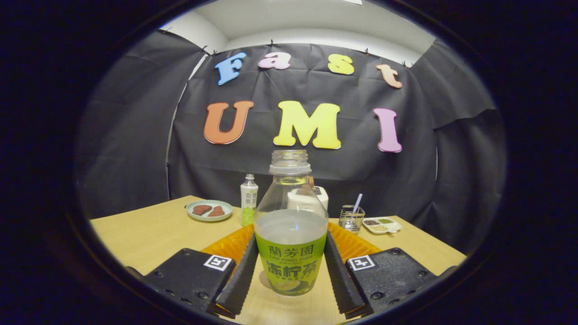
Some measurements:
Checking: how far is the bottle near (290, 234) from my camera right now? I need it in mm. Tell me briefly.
Maybe 89mm.
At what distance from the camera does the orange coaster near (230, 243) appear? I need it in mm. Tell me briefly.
About 89mm from the camera.
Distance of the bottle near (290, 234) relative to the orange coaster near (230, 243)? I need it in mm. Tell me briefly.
~50mm
